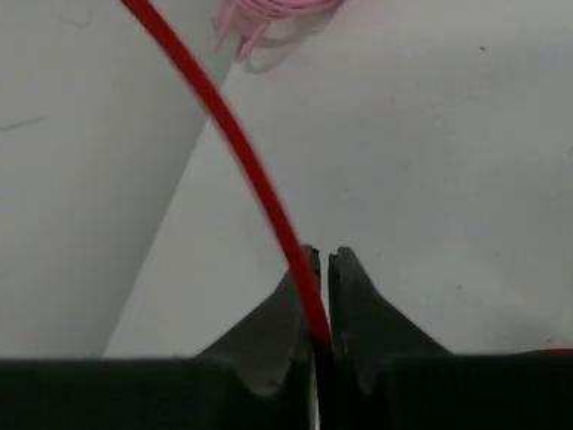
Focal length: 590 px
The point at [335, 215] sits 33.8 cm from the camera.
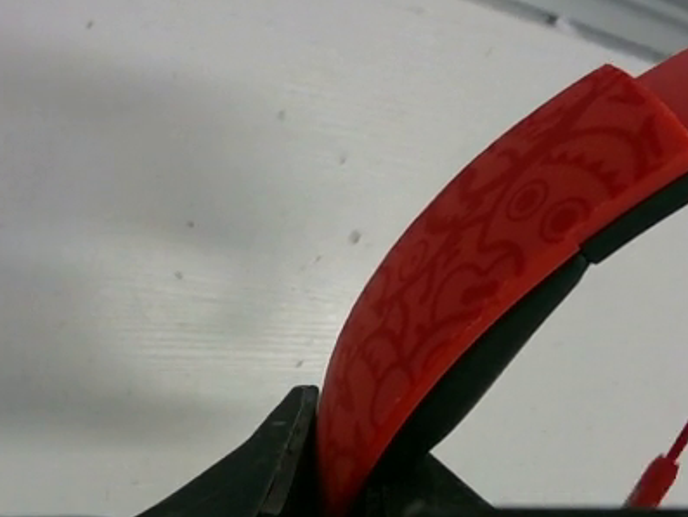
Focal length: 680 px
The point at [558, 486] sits 47.9 cm from the camera.
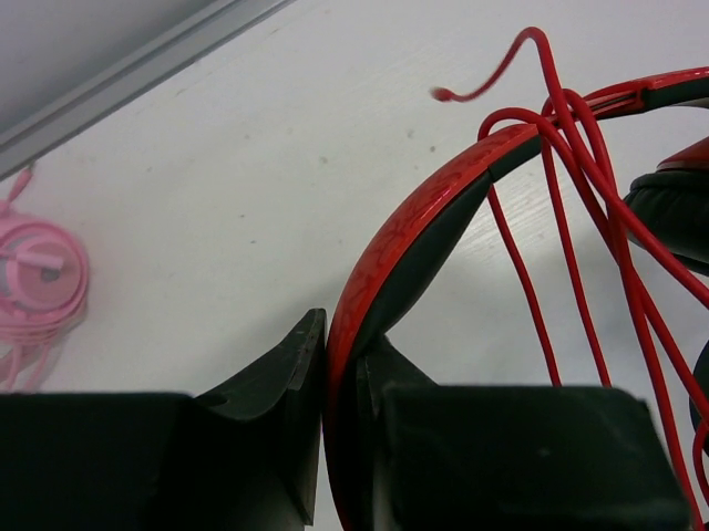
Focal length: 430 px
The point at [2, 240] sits 34.6 cm from the camera.
